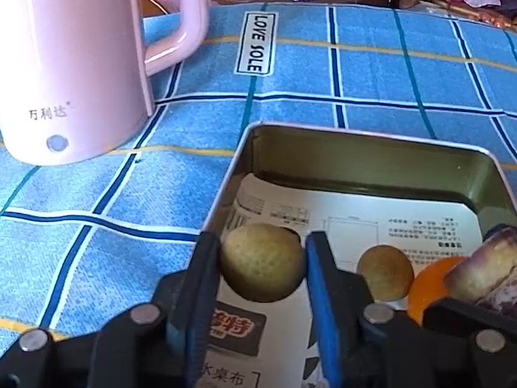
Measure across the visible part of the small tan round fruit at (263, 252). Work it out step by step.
Real size ≈ 2.4 cm
Edges: (263, 223), (263, 302)
Apparent size = 302 - 223 = 79 px
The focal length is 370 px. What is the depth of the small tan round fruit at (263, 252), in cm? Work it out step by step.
Depth = focal length · real size / apparent size = 370 · 2.4 / 79 = 11.2 cm
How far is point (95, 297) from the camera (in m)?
0.157
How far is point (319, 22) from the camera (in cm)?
38.4
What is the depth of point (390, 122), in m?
0.299
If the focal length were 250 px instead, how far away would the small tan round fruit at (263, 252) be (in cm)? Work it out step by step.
Depth = focal length · real size / apparent size = 250 · 2.4 / 79 = 7.6 cm
